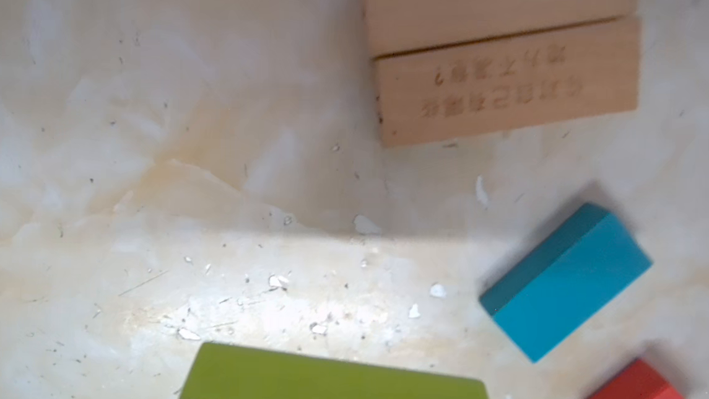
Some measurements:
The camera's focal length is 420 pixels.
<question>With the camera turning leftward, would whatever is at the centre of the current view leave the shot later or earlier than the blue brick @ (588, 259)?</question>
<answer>Later.</answer>
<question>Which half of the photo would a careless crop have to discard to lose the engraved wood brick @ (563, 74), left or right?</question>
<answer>Right.</answer>
